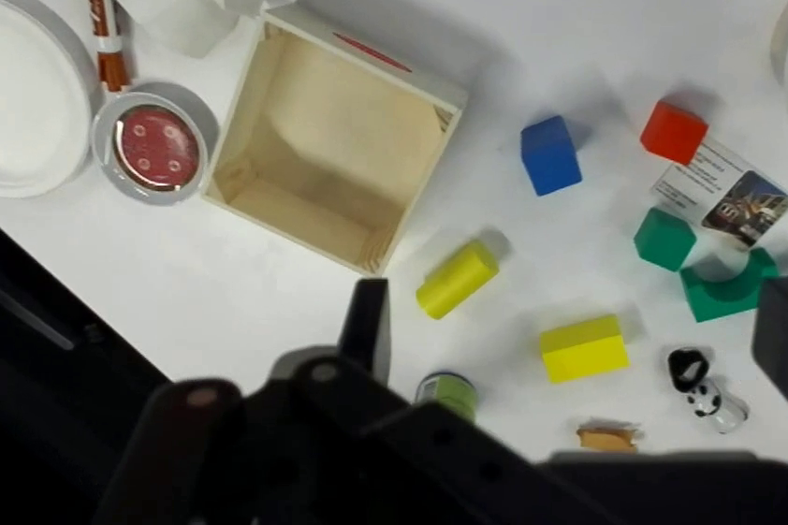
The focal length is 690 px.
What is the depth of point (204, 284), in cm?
55.9
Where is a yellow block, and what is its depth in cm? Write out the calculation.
Pixel: (585, 349)
Edges: (542, 359), (624, 339)
Span in pixels = sqrt((624 - 542)^2 + (359 - 339)^2) = 84 px
Real span ≈ 6.1 cm
Distance from the camera = focal length * real span / span in pixels = 690 * 6.1 / 84 = 50.1 cm
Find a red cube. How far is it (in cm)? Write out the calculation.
Pixel: (676, 131)
Edges: (648, 121), (698, 146)
Span in pixels = sqrt((698 - 648)^2 + (146 - 121)^2) = 56 px
Real span ≈ 3.5 cm
Distance from the camera = focal length * real span / span in pixels = 690 * 3.5 / 56 = 43.1 cm
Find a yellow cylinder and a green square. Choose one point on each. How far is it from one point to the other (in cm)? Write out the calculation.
Yellow cylinder: at (458, 280), depth ≈ 49.4 cm
Green square: at (663, 239), depth ≈ 46.1 cm
Offset across the image ≈ 14.1 cm
Depth offset = 49.4 - 46.1 = 3.3 cm
Distance = sqrt(offset across the image^2 + depth offset^2) = sqrt(14.1^2 + 3.3^2) = 14.5 cm
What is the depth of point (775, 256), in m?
0.489
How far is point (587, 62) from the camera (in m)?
0.452
